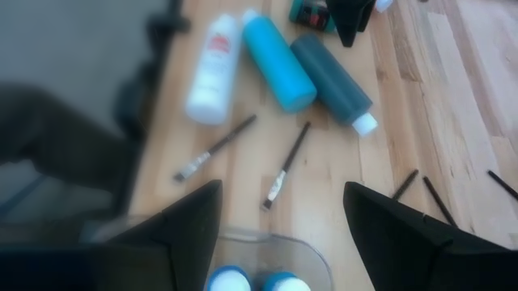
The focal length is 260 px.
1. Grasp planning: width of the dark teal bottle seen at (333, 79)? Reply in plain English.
In reality, the dark teal bottle seen at (333, 79) is 5 cm wide.
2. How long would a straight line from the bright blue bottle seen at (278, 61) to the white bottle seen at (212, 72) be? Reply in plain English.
Measured point to point, the bright blue bottle seen at (278, 61) and the white bottle seen at (212, 72) are 9 cm apart.
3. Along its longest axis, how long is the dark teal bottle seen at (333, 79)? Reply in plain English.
At full length, the dark teal bottle seen at (333, 79) measures close to 16 cm.
